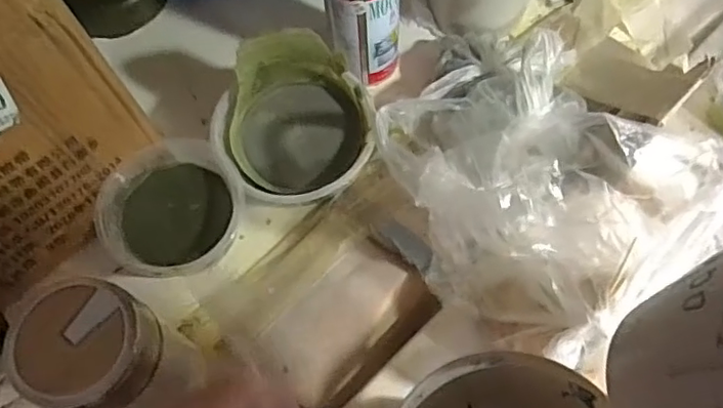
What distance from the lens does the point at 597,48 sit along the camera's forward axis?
576 millimetres

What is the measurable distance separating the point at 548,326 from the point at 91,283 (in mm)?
272

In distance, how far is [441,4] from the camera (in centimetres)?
59.4

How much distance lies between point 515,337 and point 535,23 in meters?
0.347

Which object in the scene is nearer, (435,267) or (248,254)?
(435,267)

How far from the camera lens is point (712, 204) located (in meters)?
0.356

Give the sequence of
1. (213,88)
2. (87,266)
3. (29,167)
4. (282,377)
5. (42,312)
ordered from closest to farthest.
(42,312) → (29,167) → (282,377) → (87,266) → (213,88)

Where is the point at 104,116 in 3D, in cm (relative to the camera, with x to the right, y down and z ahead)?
(-19.0, -6.5, 45.1)

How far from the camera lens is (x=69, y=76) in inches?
15.94

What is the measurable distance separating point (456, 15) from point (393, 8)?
92 mm

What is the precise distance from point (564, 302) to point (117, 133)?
0.348 metres

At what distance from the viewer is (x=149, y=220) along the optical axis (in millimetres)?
496

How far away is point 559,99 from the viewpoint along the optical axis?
521mm

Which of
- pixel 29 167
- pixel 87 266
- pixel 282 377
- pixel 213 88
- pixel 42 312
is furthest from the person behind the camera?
pixel 213 88

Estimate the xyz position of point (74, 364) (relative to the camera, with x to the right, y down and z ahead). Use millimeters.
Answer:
(-140, 78, 297)

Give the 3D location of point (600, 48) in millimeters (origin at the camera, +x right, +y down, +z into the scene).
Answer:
(225, -146, 575)

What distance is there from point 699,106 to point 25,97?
552 millimetres

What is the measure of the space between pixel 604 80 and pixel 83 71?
42.0 centimetres

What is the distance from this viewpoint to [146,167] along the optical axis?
1.673 feet

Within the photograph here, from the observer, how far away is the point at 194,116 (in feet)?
1.934

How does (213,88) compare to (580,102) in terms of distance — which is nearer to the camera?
(580,102)

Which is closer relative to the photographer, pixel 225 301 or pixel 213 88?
pixel 225 301

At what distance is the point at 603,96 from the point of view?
1.732 feet
